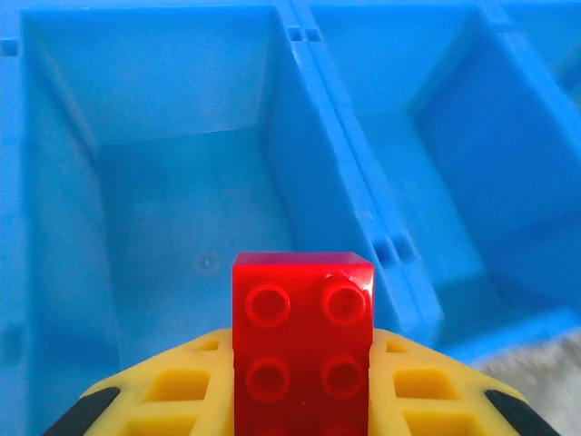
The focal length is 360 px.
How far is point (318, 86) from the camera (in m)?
0.19
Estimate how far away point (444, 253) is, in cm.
28.9
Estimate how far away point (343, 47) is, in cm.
25.6
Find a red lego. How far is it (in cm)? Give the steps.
Position in the image: (303, 304)
Endpoints: (232, 344), (370, 344)
Size in pixels = 370 - 232 = 138 px
Physical size ≈ 3.0 cm
Depth = focal length × physical size / size in pixels = 360 × 3.0 / 138 = 7.8 cm
